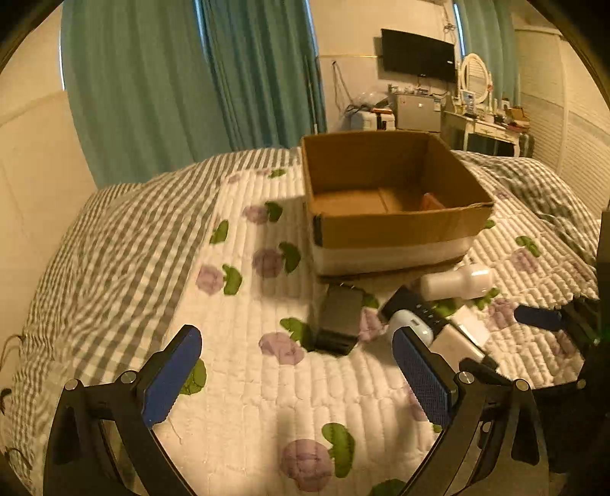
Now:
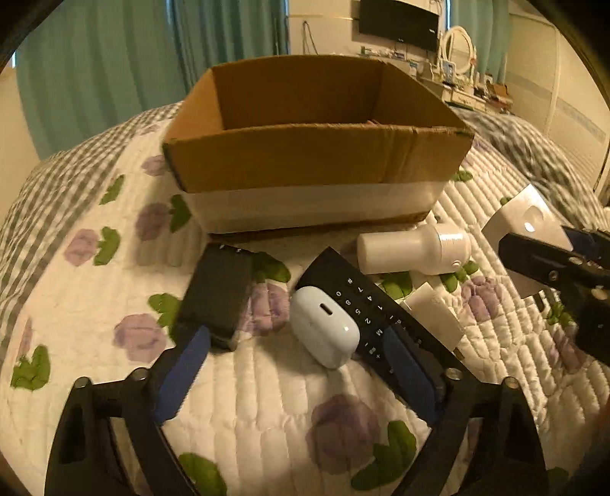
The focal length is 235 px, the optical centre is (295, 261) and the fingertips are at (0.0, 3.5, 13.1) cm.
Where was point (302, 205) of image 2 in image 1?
[391, 257]
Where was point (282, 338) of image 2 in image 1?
[380, 345]
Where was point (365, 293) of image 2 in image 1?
[428, 313]
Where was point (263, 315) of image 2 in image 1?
[364, 330]
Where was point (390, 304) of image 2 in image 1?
[444, 320]
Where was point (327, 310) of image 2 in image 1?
[416, 323]
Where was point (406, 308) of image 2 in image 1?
[454, 322]
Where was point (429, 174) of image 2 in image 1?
[466, 233]
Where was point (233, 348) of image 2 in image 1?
[347, 353]
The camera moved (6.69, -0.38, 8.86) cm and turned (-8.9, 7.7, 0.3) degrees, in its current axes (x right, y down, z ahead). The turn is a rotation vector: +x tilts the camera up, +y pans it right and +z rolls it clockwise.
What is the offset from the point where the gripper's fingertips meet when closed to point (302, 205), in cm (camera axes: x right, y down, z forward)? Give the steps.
Match in image 1: (391, 257)
Lens distortion: too large to triangulate
Depth ≈ 16.2 cm
Right of the camera = (x - centre x) · depth / focal length = (302 - 295) · 16.2 / 235 = 0.5 cm
Down from the camera = (y - centre y) · depth / focal length = (205 - 261) · 16.2 / 235 = -3.9 cm
From the fingertips = (right, down, depth) - fingertips = (0.5, -3.9, 16.2) - (0.0, 3.5, 13.1) = (0.5, -7.4, 3.1) cm
Between the fingers? no
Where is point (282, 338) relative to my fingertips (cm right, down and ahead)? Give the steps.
Match in image 1: (380, 345)
Lens distortion: too large to triangulate
Depth ≈ 15.5 cm
Right of the camera ≈ -0.9 cm
Down from the camera ≈ 5.3 cm
From the fingertips = (right, down, depth) - fingertips = (-0.9, 5.3, 15.5) - (0.0, 3.5, 13.1) = (-0.9, 1.8, 2.4) cm
Between the fingers? no
